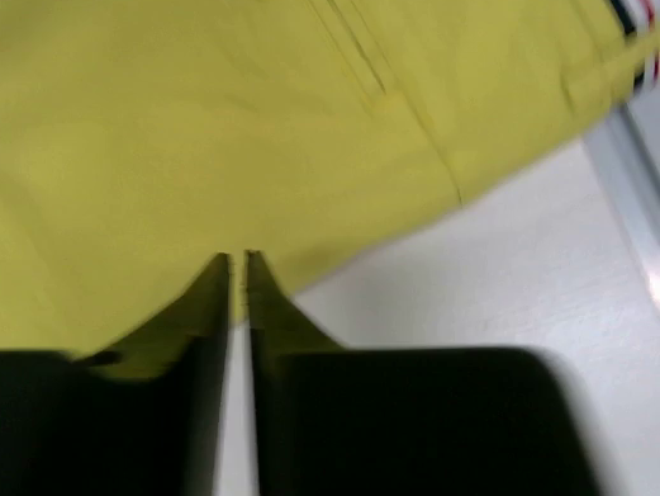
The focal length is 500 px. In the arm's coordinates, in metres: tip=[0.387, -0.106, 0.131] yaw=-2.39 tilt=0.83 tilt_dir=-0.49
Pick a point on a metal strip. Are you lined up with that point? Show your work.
Metal strip: at (635, 182)
Spot straight below the gripper: (310, 220)
Error right in the picture ≈ 0.132 m
Error up in the picture ≈ 0.017 m
Picture right, in the arm's axes = (cos(yaw), sin(yaw)) = (cos(-2.39), sin(-2.39)) = (-0.731, -0.683)
Picture up, in the arm's axes = (-sin(yaw), cos(yaw)) = (0.683, -0.731)
Move = error right × picture right + error up × picture up = 0.132 × (-0.731, -0.683) + 0.017 × (0.683, -0.731) = (-0.085, -0.103) m
Target = tip + move = (0.387, -0.106) + (-0.085, -0.103) = (0.302, -0.209) m
Length of the move = √((-0.085)² + (-0.103)²) = 0.134 m
Lined up (within 0.02 m)? 0.134 ≥ 0.02, so no
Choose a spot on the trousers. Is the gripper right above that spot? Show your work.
Trousers: at (167, 118)
Spot straight below the gripper: (310, 220)
Error right in the picture ≈ -0.070 m
Error up in the picture ≈ 0.048 m
Picture right, in the arm's axes = (cos(yaw), sin(yaw)) = (cos(-2.39), sin(-2.39)) = (-0.731, -0.683)
Picture up, in the arm's axes = (-sin(yaw), cos(yaw)) = (0.683, -0.731)
Move = error right × picture right + error up × picture up = -0.070 × (-0.731, -0.683) + 0.048 × (0.683, -0.731) = (0.084, 0.013) m
Target = tip + move = (0.387, -0.106) + (0.084, 0.013) = (0.471, -0.093) m
Length of the move = √(0.084² + 0.013²) = 0.085 m
Lined up (within 0.02 m)? 0.085 ≥ 0.02, so no
